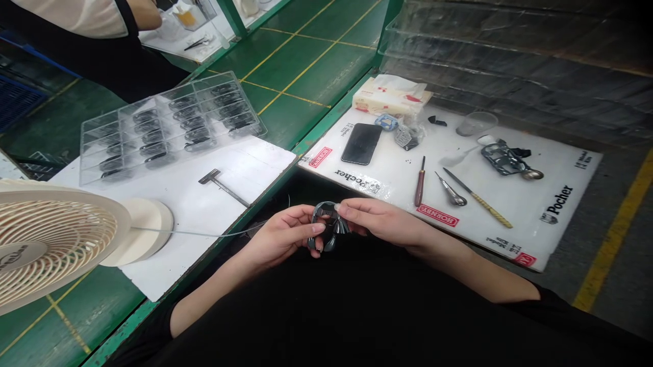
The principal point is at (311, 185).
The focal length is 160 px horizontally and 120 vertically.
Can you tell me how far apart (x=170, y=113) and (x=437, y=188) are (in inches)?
34.27

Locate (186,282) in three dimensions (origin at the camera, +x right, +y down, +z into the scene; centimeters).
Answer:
(-33.2, 34.3, 42.8)

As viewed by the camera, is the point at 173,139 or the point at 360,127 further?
the point at 173,139

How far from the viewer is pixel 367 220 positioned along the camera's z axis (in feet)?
0.741

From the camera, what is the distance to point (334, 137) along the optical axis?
0.464 metres

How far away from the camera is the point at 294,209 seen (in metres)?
0.272

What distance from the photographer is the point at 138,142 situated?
53.4cm

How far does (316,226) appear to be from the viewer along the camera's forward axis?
0.786 feet

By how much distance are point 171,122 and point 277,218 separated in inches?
23.98

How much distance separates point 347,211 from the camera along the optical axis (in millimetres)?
237

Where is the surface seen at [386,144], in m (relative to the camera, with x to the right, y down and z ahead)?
(0.205, -0.148, 0.435)

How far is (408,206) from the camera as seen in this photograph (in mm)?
384

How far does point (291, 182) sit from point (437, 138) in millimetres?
639

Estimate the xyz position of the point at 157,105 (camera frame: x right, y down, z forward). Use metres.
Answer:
(-0.505, -0.347, 0.529)

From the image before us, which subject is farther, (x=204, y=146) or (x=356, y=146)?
(x=204, y=146)

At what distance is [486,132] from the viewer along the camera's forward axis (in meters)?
0.413

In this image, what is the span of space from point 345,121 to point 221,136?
38.1 centimetres

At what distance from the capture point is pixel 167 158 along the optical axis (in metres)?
0.500

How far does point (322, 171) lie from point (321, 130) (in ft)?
0.571

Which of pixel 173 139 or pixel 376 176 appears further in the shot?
pixel 173 139

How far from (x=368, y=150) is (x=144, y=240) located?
0.634 meters
